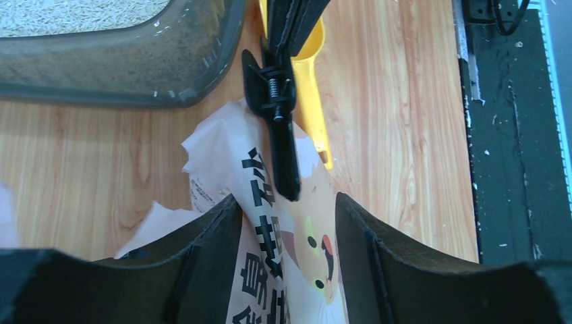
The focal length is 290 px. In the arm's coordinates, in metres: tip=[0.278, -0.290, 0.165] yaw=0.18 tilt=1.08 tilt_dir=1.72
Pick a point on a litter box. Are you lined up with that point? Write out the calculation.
Litter box: pixel (148, 65)
Where the gripper would land if it went straight down: (288, 198)
Error right in the picture ≈ -0.102 m
Error up in the picture ≈ 0.100 m
Picture right, in the arm's axes = (cos(yaw), sin(yaw)) = (cos(0.18), sin(0.18)) = (0.984, 0.179)
Picture up, in the arm's axes = (-sin(yaw), cos(yaw)) = (-0.179, 0.984)
Move = error right × picture right + error up × picture up = -0.102 × (0.984, 0.179) + 0.100 × (-0.179, 0.984) = (-0.118, 0.080) m
Target = tip + move = (0.278, -0.290) + (-0.118, 0.080) = (0.160, -0.210) m
Length of the move = √((-0.118)² + 0.080²) = 0.143 m
Lined up (within 0.02 m)? 0.143 ≥ 0.02, so no
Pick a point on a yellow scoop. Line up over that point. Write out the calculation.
Yellow scoop: pixel (303, 62)
Where the gripper would land if it went straight down: (288, 198)
Error right in the picture ≈ 0.021 m
Error up in the picture ≈ 0.141 m
Picture right, in the arm's axes = (cos(yaw), sin(yaw)) = (cos(0.18), sin(0.18)) = (0.984, 0.179)
Picture up, in the arm's axes = (-sin(yaw), cos(yaw)) = (-0.179, 0.984)
Move = error right × picture right + error up × picture up = 0.021 × (0.984, 0.179) + 0.141 × (-0.179, 0.984) = (-0.005, 0.143) m
Target = tip + move = (0.278, -0.290) + (-0.005, 0.143) = (0.273, -0.147) m
Length of the move = √((-0.005)² + 0.143²) = 0.143 m
Lined up before moving (within 0.02 m)? 0.143 ≥ 0.02, so no
